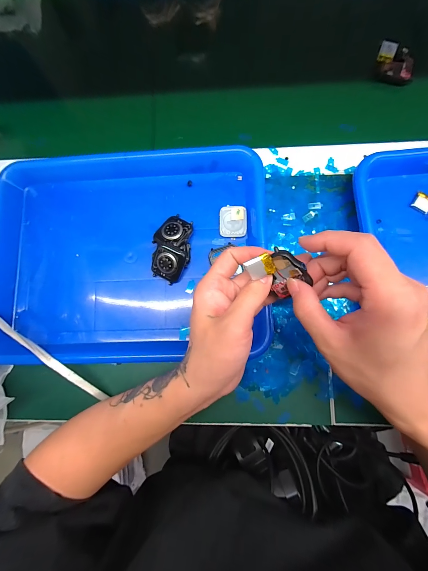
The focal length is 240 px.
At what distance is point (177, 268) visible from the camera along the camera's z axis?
282 millimetres

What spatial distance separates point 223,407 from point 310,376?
10.6 cm

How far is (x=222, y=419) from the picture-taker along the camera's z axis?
27.8cm

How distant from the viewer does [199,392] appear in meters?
0.19

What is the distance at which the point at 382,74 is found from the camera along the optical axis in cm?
32.5

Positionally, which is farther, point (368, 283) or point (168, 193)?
point (168, 193)

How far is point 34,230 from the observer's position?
32.9 cm

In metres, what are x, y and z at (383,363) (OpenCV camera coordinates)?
(0.107, 0.049, 0.152)

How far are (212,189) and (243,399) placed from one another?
262mm

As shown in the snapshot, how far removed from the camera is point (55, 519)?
20.9 cm

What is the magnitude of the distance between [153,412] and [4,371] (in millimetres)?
221

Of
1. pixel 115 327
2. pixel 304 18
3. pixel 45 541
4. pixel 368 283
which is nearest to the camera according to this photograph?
pixel 368 283

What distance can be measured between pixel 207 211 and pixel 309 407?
263mm

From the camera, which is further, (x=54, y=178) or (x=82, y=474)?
(x=54, y=178)

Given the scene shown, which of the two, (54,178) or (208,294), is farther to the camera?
(54,178)

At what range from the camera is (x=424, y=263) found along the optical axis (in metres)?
0.28

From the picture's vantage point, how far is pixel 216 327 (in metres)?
0.18

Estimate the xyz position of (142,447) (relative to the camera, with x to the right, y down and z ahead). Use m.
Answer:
(-0.068, 0.154, 0.230)

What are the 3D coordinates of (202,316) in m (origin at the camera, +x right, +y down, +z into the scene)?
(-0.009, 0.025, 0.194)

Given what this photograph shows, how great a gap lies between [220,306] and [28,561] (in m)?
0.25

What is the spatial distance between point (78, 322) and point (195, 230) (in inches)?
7.51

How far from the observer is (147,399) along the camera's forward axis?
209mm

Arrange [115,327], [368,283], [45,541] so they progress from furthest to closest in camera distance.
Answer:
[115,327], [45,541], [368,283]
